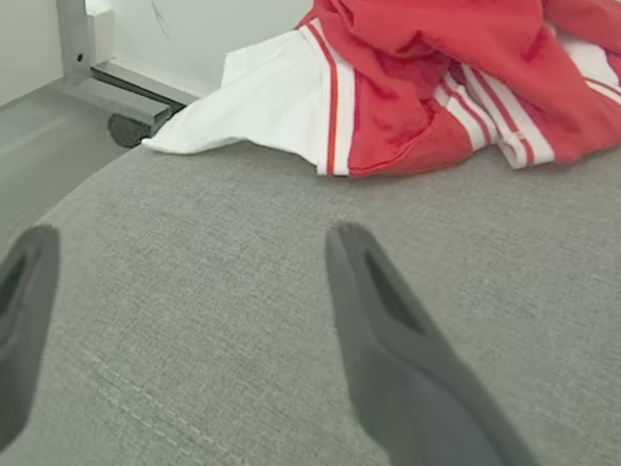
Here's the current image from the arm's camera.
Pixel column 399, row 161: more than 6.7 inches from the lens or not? Yes
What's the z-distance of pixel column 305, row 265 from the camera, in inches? 11.4
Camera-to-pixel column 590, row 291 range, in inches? 11.4
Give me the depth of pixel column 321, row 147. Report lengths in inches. 13.0
